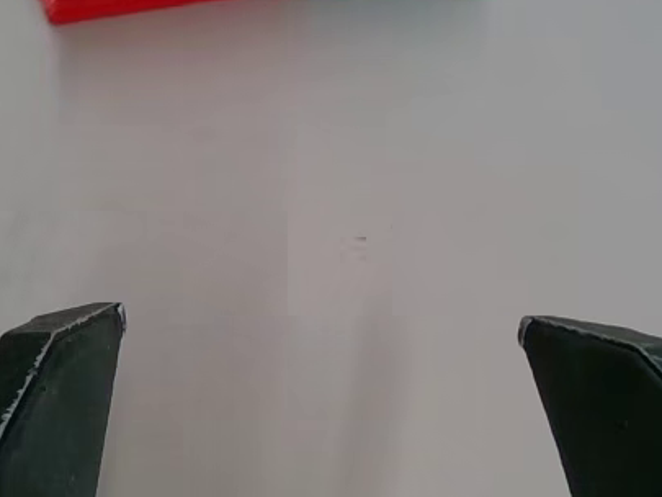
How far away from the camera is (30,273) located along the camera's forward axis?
140 millimetres

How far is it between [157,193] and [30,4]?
5.2 centimetres

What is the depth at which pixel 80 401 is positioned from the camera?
3.09 inches

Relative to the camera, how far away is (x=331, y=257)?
0.585 feet

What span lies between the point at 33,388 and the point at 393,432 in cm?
12.8

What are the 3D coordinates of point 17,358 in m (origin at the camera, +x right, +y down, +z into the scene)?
(-0.035, 0.012, 0.069)

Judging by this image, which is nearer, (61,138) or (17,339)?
(17,339)

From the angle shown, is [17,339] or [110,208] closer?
[17,339]

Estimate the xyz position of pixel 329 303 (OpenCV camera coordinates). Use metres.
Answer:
(-0.001, 0.015, 0.176)

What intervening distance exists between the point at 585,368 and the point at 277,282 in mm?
95

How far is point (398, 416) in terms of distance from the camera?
179mm

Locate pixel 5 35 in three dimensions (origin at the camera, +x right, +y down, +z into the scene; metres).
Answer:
(-0.074, -0.049, 0.145)

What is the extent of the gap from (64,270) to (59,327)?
72 mm

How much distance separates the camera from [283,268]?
0.17 m

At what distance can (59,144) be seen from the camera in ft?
0.48

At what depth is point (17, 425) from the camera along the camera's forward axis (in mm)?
61

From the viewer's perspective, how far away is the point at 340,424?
172mm

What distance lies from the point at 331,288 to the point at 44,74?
0.292ft

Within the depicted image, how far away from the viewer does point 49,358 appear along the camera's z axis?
70mm

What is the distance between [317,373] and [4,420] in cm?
11.5
